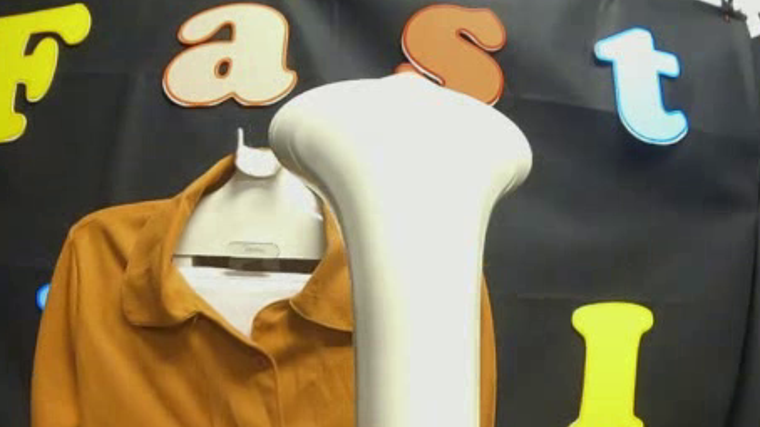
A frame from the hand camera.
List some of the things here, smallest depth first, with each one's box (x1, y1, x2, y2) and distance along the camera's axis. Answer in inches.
white clothes hanger: [174, 129, 326, 273], 18.8 in
orange letter: [162, 3, 298, 107], 32.4 in
orange letter: [397, 3, 506, 104], 35.4 in
blue letter: [594, 27, 688, 144], 37.2 in

